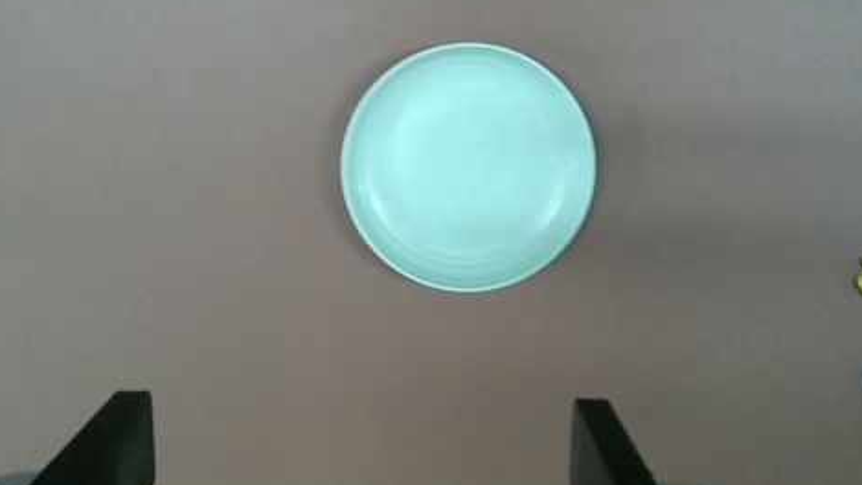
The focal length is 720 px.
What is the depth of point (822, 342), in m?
0.610
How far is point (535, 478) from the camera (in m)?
0.627
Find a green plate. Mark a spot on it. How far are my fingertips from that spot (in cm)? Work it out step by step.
Where the fingertips would meet: at (363, 433), depth ≈ 16.4 cm
Green plate: at (469, 166), depth ≈ 58.3 cm
Forward = object depth - fingertip depth = 58.3 - 16.4 = 41.9 cm
Right of the fingertips ≈ 6.0 cm
Down from the fingertips ≈ -6.0 cm
Total distance = sqrt(forward^2 + right^2 + down^2) = sqrt(41.9^2 + 6.0^2 + (-6.0)^2) = 42.8 cm
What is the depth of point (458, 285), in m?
0.580
